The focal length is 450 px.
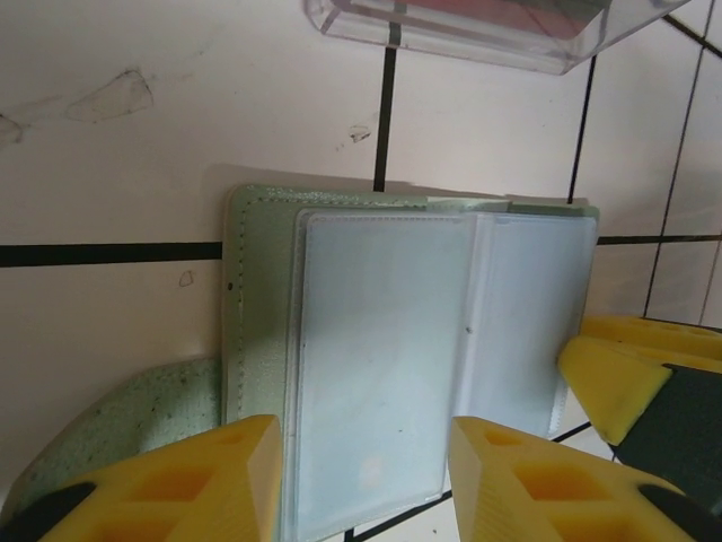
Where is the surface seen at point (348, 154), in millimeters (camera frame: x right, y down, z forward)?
(-3, -31, 115)

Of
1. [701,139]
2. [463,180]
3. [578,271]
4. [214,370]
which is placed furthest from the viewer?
[701,139]

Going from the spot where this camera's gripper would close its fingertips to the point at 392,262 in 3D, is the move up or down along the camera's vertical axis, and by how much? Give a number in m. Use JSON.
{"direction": "up", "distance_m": 0.037}

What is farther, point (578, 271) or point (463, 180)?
point (578, 271)

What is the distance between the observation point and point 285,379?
0.111 meters

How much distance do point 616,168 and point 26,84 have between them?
212mm

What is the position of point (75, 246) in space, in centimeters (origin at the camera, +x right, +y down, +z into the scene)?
(-5.4, -0.5, 8.5)

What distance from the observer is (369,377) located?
0.127 meters

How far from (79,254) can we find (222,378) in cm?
4.1

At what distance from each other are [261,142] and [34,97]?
4.2cm

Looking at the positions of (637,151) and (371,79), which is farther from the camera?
(637,151)

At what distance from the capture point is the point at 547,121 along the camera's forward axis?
0.162m

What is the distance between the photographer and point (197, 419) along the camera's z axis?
0.341 feet

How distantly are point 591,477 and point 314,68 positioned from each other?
0.099 metres

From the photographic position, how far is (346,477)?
13.0 centimetres

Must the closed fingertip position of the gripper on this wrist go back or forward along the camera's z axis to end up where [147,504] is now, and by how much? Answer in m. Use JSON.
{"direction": "back", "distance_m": 0.034}

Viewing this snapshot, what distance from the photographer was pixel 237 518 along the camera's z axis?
0.066 m

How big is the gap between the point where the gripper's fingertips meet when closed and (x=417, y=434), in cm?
5.7

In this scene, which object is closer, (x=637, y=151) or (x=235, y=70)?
(x=235, y=70)

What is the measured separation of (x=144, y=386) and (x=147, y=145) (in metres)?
0.051

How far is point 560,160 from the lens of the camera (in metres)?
0.171

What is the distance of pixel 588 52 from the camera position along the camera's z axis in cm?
15.3

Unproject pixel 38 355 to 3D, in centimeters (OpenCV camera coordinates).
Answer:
(-6.1, 1.6, 8.5)

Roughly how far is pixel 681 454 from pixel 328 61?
0.525 ft

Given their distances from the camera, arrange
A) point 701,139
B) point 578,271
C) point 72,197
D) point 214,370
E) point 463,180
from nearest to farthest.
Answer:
point 72,197, point 214,370, point 463,180, point 578,271, point 701,139

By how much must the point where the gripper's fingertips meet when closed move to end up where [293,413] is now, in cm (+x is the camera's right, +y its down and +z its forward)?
(-1.8, 0.2, 2.1)

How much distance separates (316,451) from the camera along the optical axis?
121 millimetres
